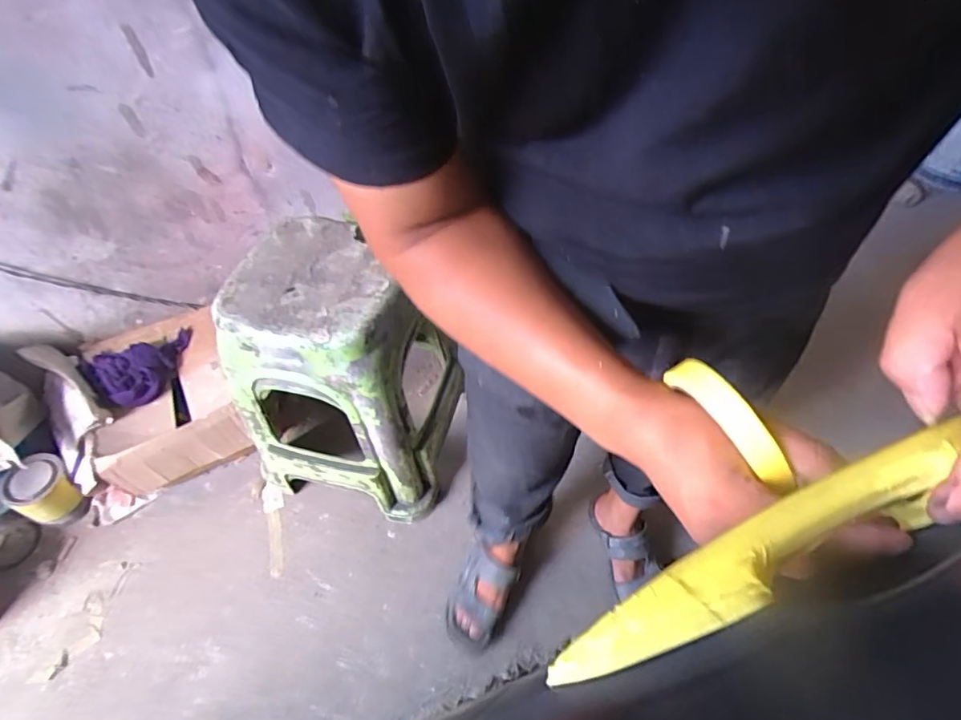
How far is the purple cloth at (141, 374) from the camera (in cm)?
117.7
